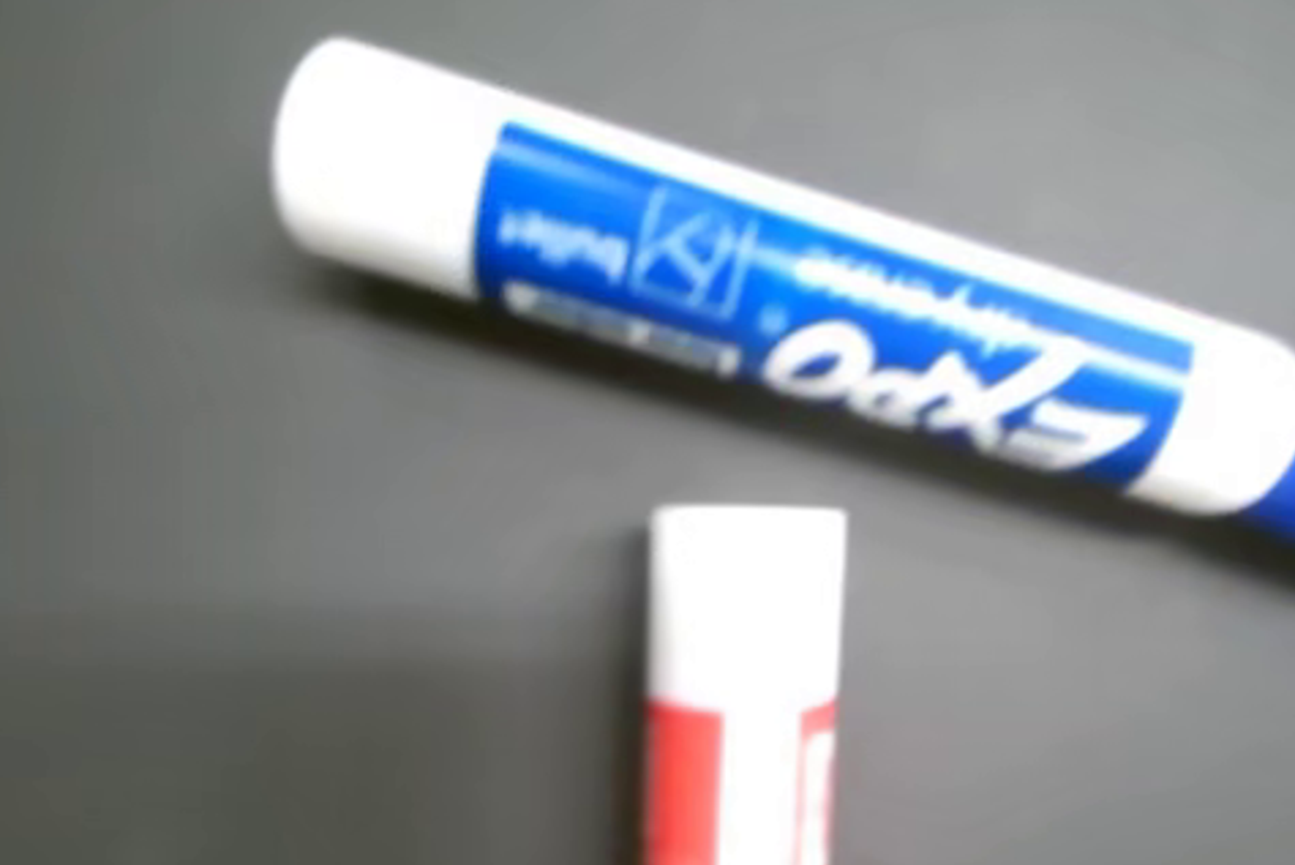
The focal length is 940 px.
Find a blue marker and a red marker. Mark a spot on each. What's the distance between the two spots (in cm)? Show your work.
Blue marker: at (901, 315), depth ≈ 8.6 cm
Red marker: at (734, 849), depth ≈ 8.4 cm
Difference in the image plane ≈ 5.0 cm
Depth difference = 8.6 - 8.4 = 0.2 cm
Total distance = √(difference in the image plane² + depth difference²) = √(5.0² + 0.2²) = 5.0 cm
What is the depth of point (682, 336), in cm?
9.1
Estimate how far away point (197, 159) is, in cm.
10.6
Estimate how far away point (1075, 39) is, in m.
0.107
